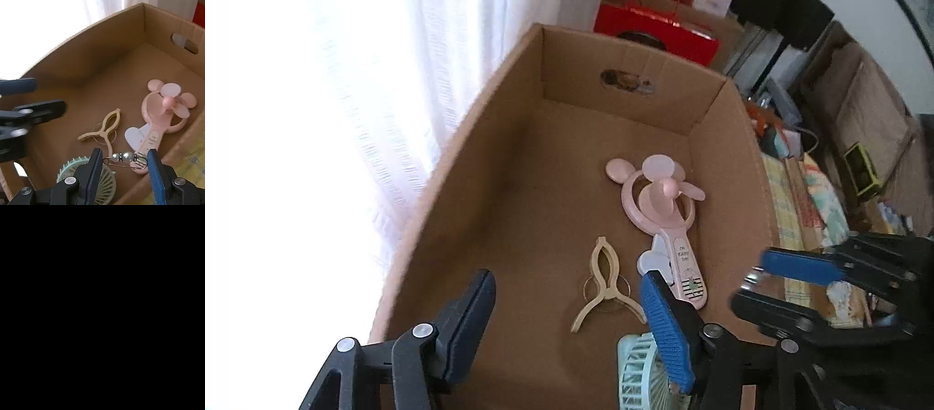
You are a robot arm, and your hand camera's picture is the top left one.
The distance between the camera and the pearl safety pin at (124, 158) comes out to 11.5 cm.
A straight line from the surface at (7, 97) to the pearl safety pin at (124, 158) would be 21.0 cm long.
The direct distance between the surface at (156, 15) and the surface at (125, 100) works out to 19.0 cm.
